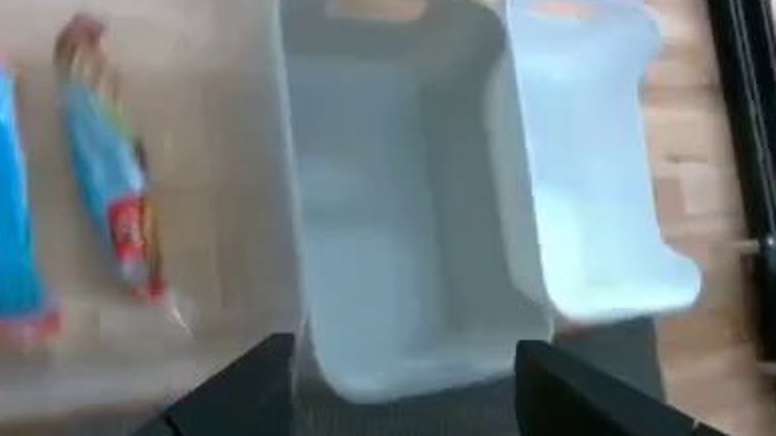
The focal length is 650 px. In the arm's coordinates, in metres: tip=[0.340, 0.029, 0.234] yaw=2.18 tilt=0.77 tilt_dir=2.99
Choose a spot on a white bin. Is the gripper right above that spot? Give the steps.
White bin: pixel (595, 193)
Going straight down, the gripper lands at: (108, 374)
Offset right in the picture ≈ 0.312 m
Offset up in the picture ≈ 0.125 m
Picture right, in the arm's axes = (cos(yaw), sin(yaw)) = (cos(2.18), sin(2.18)) = (-0.572, 0.820)
Picture up, in the arm's axes = (-sin(yaw), cos(yaw)) = (-0.820, -0.572)
Move = offset right × picture right + offset up × picture up = 0.312 × (-0.572, 0.820) + 0.125 × (-0.820, -0.572) = (-0.281, 0.184) m
New position = tip + move = (0.340, 0.029) + (-0.281, 0.184) = (0.059, 0.213) m
Length of the move = √((-0.281)² + 0.184²) = 0.336 m
Lined up (within 0.02 m)? 0.336 ≥ 0.02, so no
